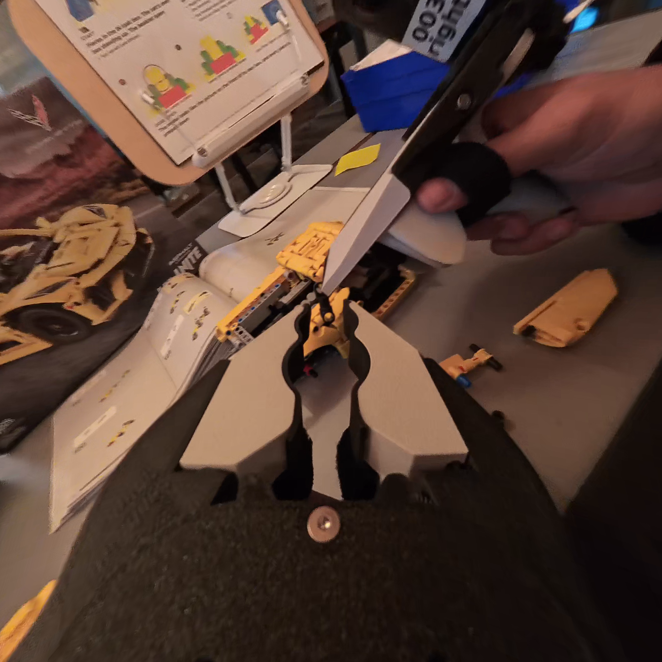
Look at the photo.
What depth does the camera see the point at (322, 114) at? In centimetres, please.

358.1 centimetres or so.

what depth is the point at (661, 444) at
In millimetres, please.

It's 119 millimetres away.

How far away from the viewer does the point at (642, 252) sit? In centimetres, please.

Roughly 19.3 centimetres.

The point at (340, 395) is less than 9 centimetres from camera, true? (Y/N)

N

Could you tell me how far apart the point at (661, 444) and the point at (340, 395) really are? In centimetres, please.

roughly 16.7 centimetres

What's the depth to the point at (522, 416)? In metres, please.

Depth: 0.161 metres.

